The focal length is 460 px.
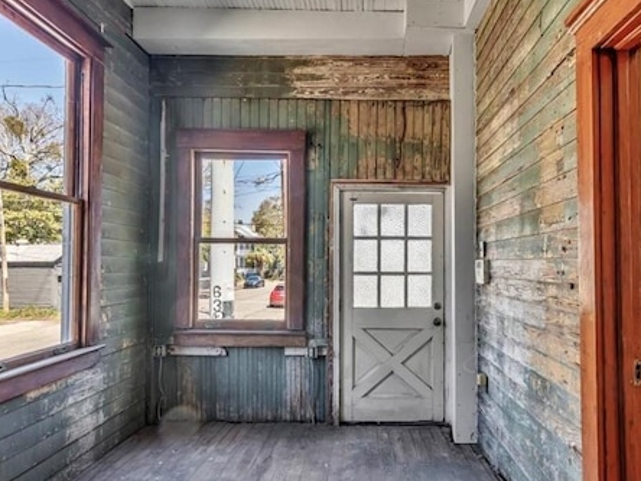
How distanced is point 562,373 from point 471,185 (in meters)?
1.83

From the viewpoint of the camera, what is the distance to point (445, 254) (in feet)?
12.7

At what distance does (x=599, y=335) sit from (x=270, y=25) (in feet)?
10.7

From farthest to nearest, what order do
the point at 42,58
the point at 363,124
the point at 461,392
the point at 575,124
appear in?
the point at 363,124, the point at 461,392, the point at 42,58, the point at 575,124

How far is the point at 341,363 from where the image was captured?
3877 mm

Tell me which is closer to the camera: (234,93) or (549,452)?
(549,452)

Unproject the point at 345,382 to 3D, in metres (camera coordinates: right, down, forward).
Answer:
(0.23, 1.21, 3.86)

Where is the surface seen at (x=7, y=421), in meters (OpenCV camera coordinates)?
(-1.57, 0.92, 2.42)

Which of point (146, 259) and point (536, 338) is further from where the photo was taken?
point (146, 259)

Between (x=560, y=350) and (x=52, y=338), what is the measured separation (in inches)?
112

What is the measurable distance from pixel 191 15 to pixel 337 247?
216 centimetres

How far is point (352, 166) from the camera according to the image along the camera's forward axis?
155 inches

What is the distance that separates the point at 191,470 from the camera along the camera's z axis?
9.73ft

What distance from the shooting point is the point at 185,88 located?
4.08 meters

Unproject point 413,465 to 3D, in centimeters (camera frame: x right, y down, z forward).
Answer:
(62, 150, 294)

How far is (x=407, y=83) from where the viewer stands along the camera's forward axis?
3.90 metres

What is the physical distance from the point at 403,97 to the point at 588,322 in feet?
8.91

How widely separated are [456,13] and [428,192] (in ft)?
4.52

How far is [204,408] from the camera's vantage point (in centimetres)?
392

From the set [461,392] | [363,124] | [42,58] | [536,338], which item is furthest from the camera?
[363,124]

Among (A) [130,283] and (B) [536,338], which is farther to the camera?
(A) [130,283]

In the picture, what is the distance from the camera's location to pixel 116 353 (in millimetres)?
3487

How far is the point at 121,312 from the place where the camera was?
11.7ft
